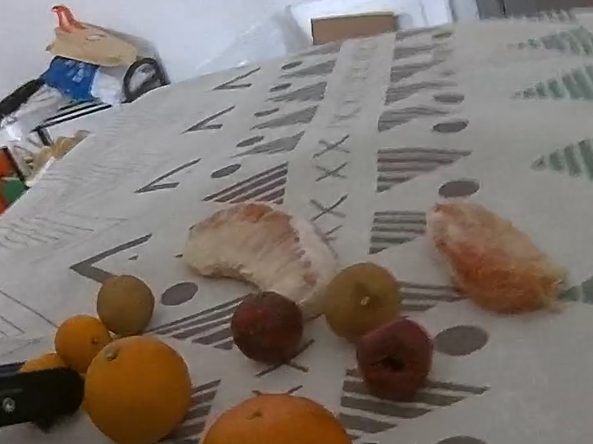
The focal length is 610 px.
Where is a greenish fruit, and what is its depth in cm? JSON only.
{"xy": [362, 299], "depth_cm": 20.4}
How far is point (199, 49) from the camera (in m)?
1.79
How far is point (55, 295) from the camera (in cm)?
30.5
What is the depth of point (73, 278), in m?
0.31
